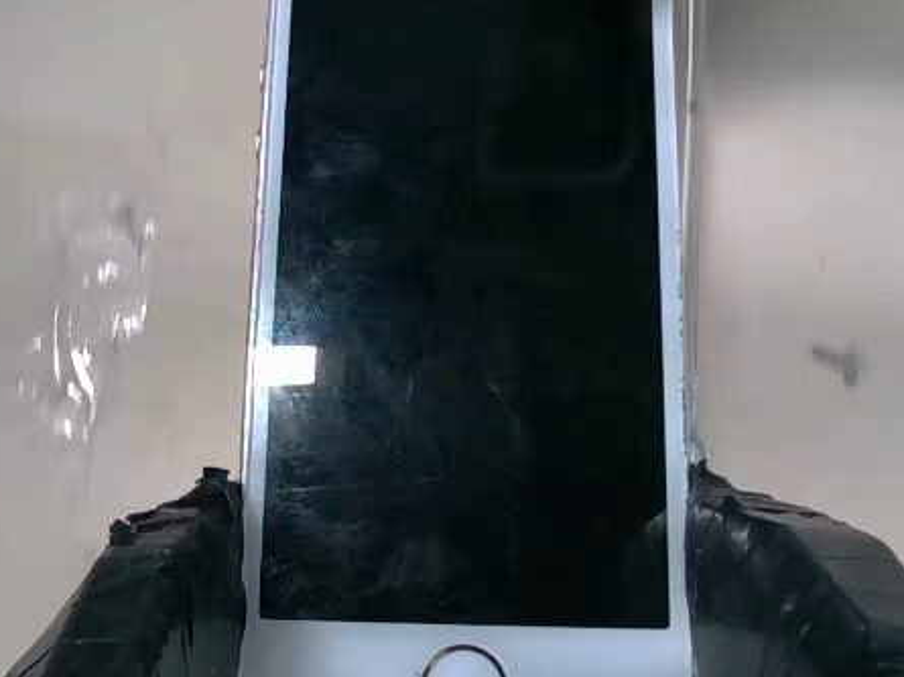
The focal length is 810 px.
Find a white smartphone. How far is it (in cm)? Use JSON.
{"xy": [468, 360], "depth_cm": 10.2}
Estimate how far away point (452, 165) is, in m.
0.107
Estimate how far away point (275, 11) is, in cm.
11.2
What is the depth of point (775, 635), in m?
0.073
